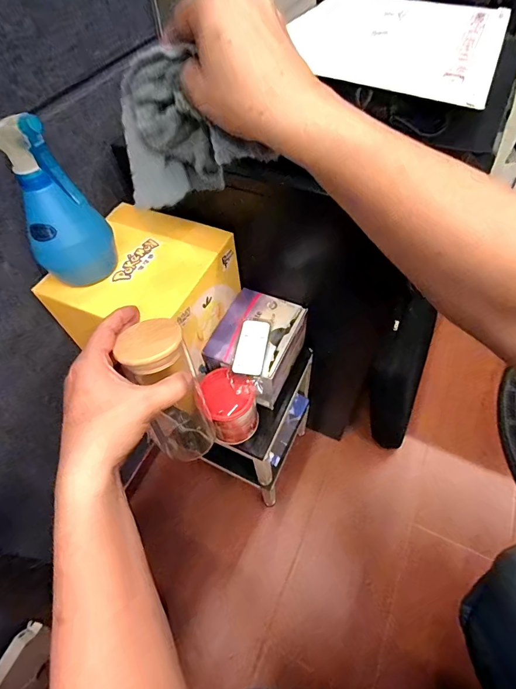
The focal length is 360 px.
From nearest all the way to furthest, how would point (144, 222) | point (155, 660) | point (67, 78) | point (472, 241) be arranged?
point (472, 241), point (155, 660), point (67, 78), point (144, 222)

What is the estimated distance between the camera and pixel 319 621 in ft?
2.339

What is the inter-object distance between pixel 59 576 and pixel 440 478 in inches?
32.62

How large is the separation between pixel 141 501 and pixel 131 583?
503 millimetres

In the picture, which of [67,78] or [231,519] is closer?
[67,78]

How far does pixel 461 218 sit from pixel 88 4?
1.476 ft

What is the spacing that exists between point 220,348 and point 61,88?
0.340m

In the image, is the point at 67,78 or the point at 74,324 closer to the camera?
the point at 67,78

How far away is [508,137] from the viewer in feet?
2.175

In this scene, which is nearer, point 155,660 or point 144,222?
point 155,660

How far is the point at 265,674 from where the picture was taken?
2.155 feet

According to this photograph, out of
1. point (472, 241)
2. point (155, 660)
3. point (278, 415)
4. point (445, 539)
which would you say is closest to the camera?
point (472, 241)

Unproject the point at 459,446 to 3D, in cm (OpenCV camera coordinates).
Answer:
(49.7, 25.2, 89.0)

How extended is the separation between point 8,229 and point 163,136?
207 mm

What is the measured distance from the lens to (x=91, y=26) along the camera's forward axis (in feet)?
1.308

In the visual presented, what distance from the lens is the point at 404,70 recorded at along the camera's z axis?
1.217 ft

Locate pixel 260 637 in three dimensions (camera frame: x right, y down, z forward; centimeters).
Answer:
(0.5, 55.9, 69.0)

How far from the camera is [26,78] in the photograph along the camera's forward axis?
0.354 metres

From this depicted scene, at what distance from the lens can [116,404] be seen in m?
0.293

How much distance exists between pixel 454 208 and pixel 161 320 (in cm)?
26.7

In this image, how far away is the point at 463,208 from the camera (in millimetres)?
230

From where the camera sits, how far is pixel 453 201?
23.1cm

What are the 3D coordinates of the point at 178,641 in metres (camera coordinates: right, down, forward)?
(-0.144, 0.533, 0.649)
